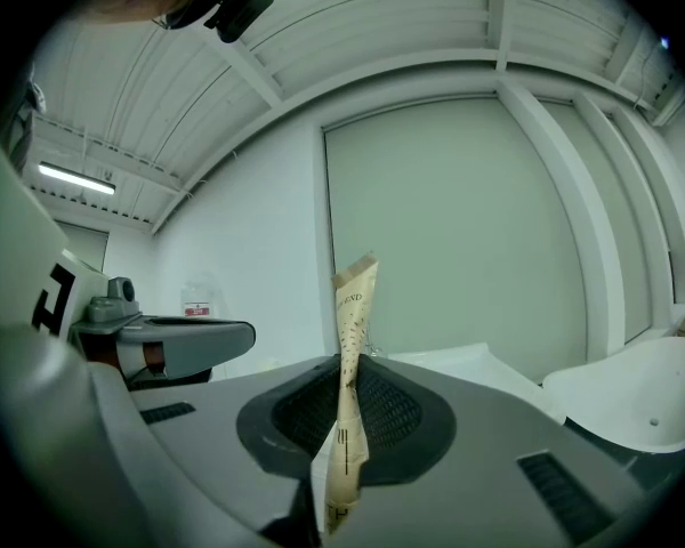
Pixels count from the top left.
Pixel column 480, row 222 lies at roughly 71.6 centimetres from the camera.
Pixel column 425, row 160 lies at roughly 85.8 centimetres from the camera.
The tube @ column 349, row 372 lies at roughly 9.3 centimetres from the camera.
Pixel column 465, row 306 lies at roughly 71.0 centimetres from the camera.
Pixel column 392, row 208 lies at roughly 91.0 centimetres from the camera.
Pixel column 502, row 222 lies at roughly 66.6 centimetres from the camera.
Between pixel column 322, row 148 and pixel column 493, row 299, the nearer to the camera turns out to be pixel column 493, row 299.
